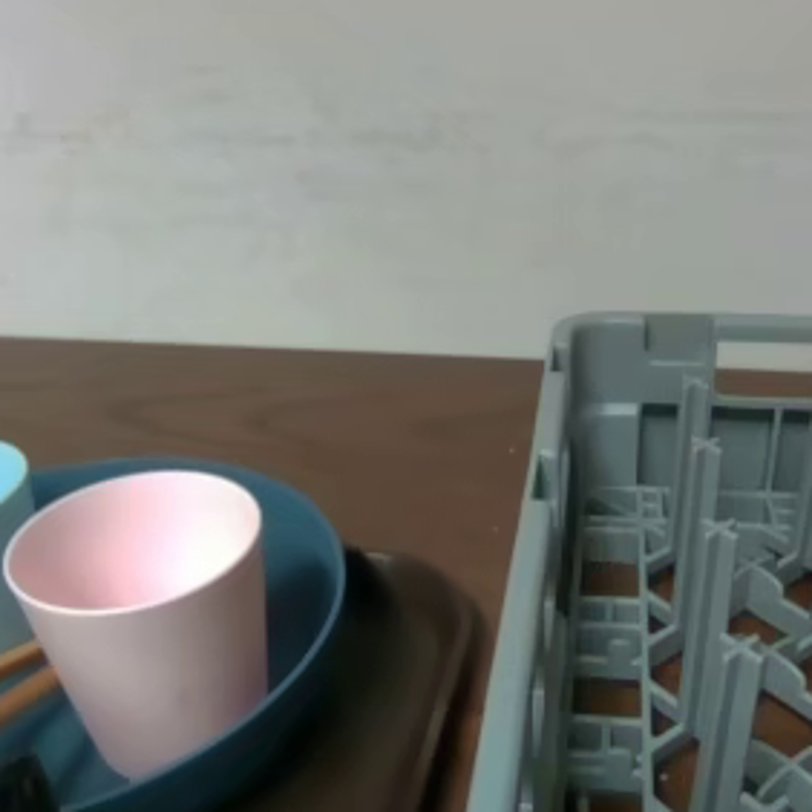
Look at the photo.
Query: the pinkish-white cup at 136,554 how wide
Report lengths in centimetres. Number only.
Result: 6.9
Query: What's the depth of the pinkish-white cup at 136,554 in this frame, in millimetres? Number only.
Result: 312
